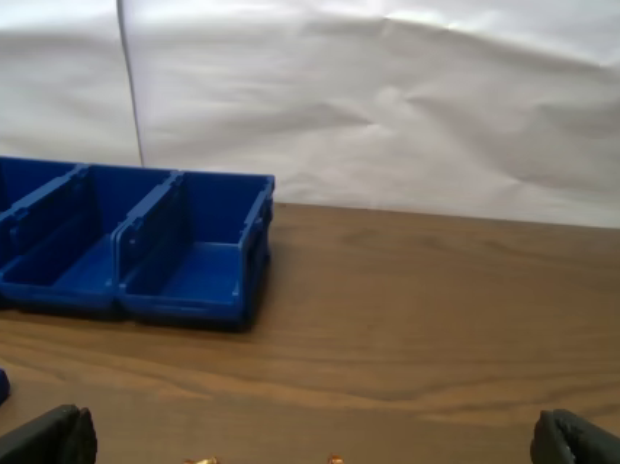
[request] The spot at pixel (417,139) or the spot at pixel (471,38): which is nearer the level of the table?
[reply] the spot at pixel (417,139)
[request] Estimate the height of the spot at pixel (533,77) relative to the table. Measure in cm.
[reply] 17.1cm
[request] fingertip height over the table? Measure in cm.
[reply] 16.8cm
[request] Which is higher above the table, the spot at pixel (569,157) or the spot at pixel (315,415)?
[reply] the spot at pixel (569,157)
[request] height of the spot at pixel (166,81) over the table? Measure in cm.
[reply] 14.3cm
